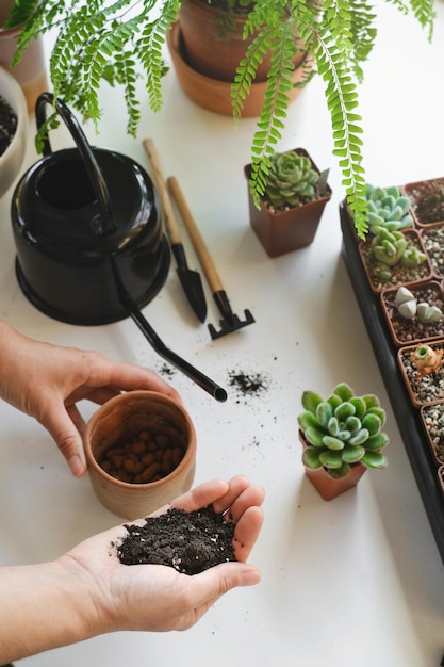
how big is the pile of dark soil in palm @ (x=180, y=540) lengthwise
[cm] 8.7cm
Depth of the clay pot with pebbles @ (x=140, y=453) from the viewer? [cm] 90.7cm
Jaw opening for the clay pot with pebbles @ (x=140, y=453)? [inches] 3.5in
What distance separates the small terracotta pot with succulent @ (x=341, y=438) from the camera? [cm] 85.5cm
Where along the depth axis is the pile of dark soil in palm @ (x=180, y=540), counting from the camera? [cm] 82.8cm
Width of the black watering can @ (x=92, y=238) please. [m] 0.133m
